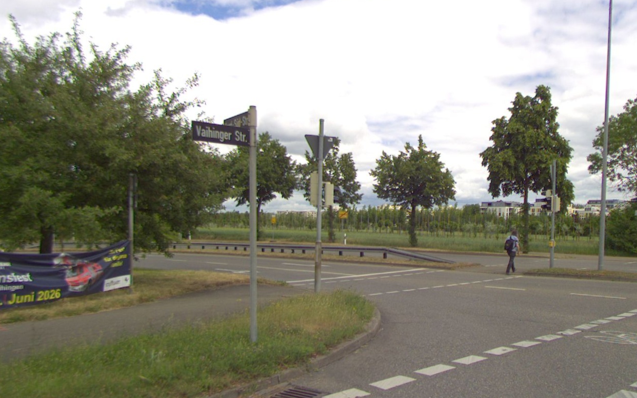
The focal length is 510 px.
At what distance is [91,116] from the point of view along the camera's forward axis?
38.3ft

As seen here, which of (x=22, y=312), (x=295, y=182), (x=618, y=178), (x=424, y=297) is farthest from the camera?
(x=295, y=182)

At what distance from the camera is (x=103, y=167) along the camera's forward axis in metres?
12.2

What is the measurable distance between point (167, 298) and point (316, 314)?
5708 millimetres

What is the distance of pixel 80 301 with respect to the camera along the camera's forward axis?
9.90 m

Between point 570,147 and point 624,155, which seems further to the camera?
point 624,155

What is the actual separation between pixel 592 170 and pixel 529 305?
39.7 metres

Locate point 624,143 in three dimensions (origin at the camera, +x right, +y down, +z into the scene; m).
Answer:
(23.81, -4.20, 37.64)

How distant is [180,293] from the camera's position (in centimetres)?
1367

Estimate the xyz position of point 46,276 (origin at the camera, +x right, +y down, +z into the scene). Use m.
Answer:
(-4.61, 1.29, 9.23)

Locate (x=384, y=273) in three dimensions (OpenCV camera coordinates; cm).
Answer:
(286, 304, 2143)

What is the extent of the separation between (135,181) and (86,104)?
7.24 ft

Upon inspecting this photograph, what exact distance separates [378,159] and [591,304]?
106ft

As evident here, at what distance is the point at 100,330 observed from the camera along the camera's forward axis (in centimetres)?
736

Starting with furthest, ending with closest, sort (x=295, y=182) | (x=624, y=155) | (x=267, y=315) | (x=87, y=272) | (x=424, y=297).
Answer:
(x=295, y=182), (x=624, y=155), (x=424, y=297), (x=87, y=272), (x=267, y=315)

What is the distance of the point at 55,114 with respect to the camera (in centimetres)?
1160

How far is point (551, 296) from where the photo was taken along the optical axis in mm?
12409

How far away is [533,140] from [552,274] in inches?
609

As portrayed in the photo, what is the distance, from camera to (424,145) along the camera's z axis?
4167 centimetres

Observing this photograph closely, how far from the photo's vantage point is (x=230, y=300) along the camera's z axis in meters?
11.4

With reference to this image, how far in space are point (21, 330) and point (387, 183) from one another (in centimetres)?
3652

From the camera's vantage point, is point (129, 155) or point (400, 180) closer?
point (129, 155)

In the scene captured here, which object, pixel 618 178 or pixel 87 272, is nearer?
pixel 87 272
